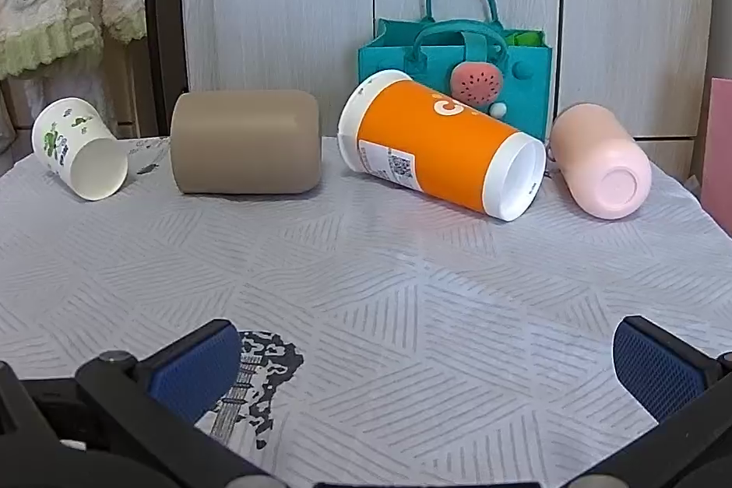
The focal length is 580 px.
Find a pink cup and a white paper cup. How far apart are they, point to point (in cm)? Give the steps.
Pink cup: pixel (605, 167), depth ≈ 38.3 cm
White paper cup: pixel (73, 143), depth ≈ 38.4 cm
Difference across the image ≈ 39.2 cm
Depth difference = 38.4 - 38.3 = 0.1 cm
Total distance = √(difference across the image² + depth difference²) = √(39.2² + 0.1²) = 39.2 cm
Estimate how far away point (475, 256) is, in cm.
34.7
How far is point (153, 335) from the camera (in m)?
0.260
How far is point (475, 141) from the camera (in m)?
0.383
